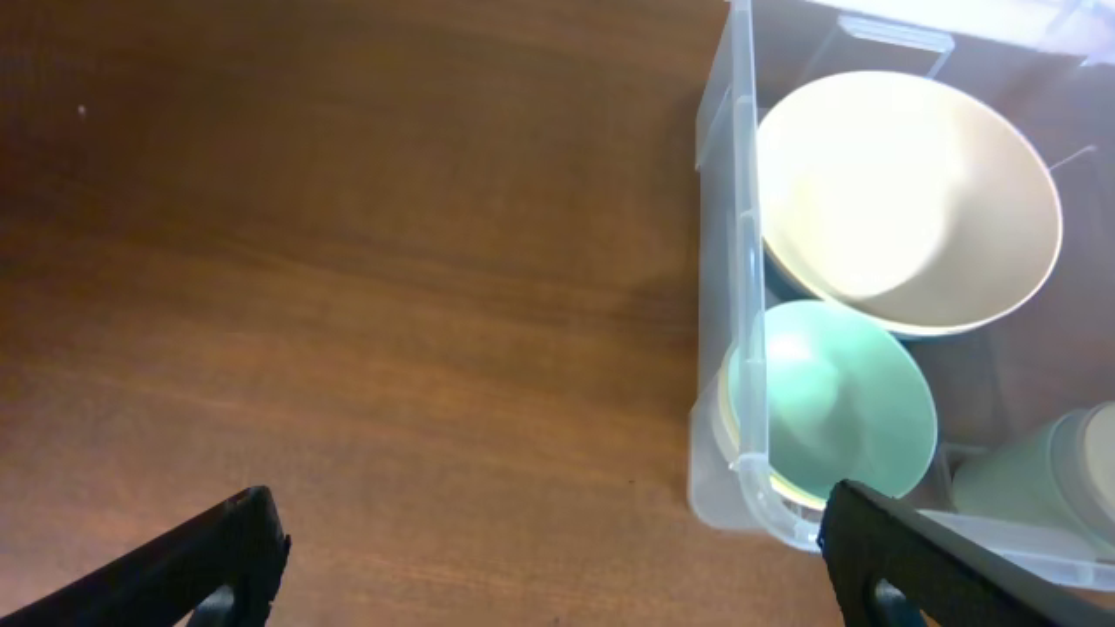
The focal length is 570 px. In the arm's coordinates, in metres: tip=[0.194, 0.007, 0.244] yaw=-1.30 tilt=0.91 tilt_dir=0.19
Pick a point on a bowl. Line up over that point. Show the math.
Bowl: pixel (912, 206)
Where the gripper would land: (511, 567)
Error right in the image ≈ 0.291 m
Error up in the image ≈ 0.252 m
Image right, in the arm's axes = (cos(yaw), sin(yaw)) = (cos(-1.30), sin(-1.30)) = (0.267, -0.964)
Image up, in the arm's axes = (-sin(yaw), cos(yaw)) = (0.964, 0.267)
Move = error right × image right + error up × image up = 0.291 × (0.267, -0.964) + 0.252 × (0.964, 0.267) = (0.321, -0.213) m
Goal = tip + move = (0.194, 0.007) + (0.321, -0.213) = (0.515, -0.206) m
Length of the move = √(0.321² + (-0.213)²) = 0.385 m
Already lined up (within 0.02 m)? 0.385 ≥ 0.02, so no
